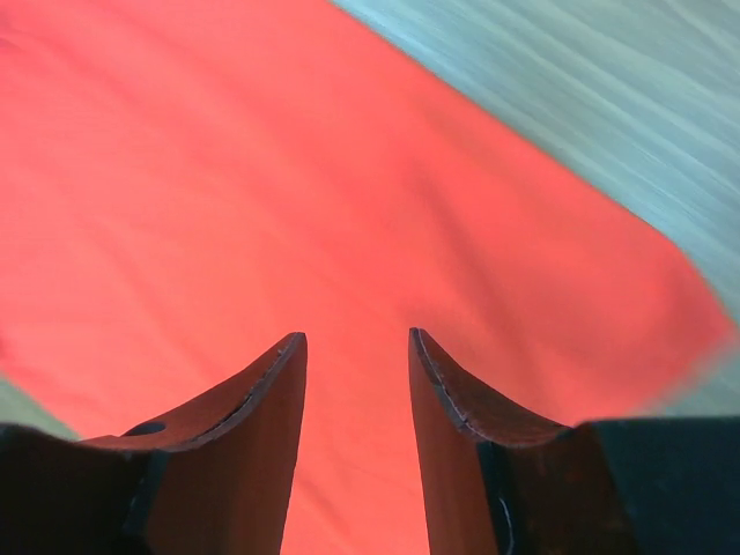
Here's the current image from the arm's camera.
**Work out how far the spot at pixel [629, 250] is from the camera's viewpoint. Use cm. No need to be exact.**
19 centimeters.

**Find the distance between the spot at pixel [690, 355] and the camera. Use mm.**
191 millimeters.

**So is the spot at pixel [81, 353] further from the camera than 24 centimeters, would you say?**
Yep.

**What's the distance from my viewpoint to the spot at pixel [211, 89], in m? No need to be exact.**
0.23 meters.

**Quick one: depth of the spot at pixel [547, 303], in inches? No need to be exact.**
8 inches.

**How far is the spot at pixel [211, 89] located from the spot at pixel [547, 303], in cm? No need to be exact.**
20 centimeters.

